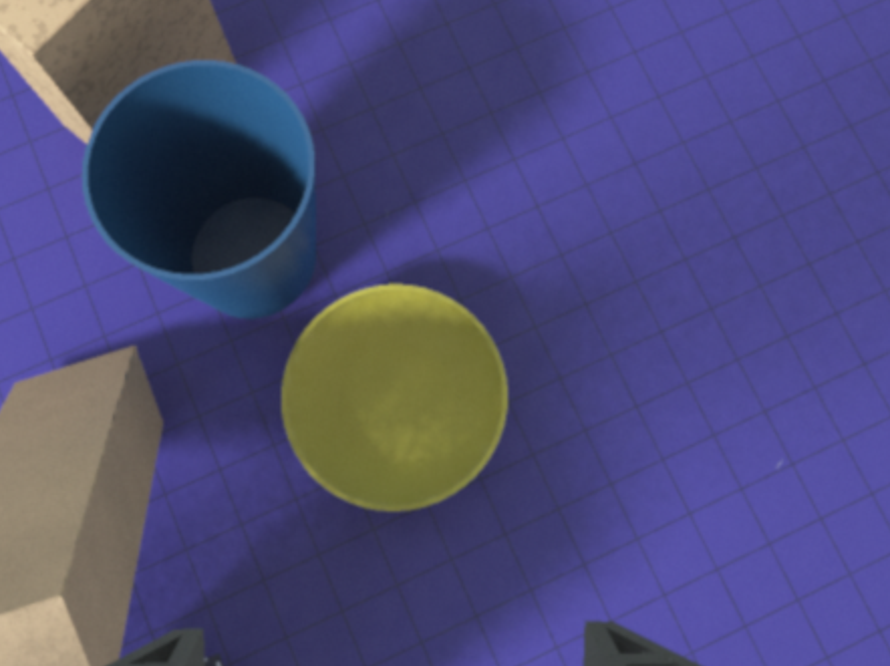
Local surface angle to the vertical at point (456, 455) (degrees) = 49
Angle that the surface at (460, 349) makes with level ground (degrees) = 42
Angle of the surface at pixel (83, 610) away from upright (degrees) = 0
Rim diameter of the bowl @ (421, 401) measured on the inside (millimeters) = 95
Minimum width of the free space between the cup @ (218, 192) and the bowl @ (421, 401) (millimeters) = 16
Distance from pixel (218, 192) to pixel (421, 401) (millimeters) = 135
